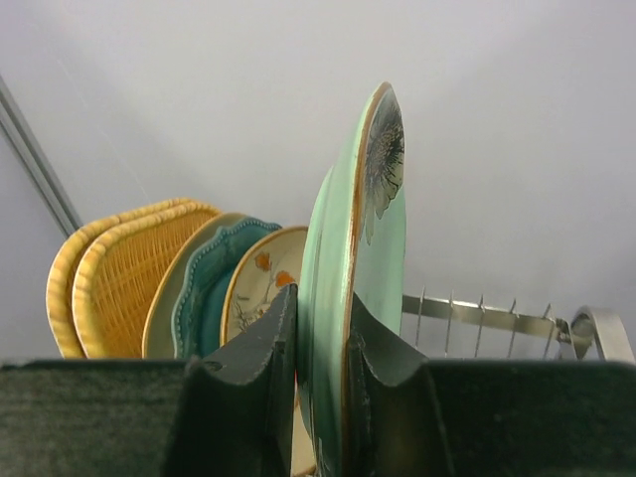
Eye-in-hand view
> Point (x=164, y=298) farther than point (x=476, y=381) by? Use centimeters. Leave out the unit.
22.7
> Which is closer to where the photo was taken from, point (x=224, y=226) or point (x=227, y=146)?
point (x=224, y=226)
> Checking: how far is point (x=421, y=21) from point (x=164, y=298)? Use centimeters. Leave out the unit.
35.9
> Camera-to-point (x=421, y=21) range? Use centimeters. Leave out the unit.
39.1
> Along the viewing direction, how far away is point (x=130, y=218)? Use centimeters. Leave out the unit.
30.4
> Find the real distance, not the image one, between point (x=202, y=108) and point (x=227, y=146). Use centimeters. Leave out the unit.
5.9
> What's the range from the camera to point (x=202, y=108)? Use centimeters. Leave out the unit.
52.9
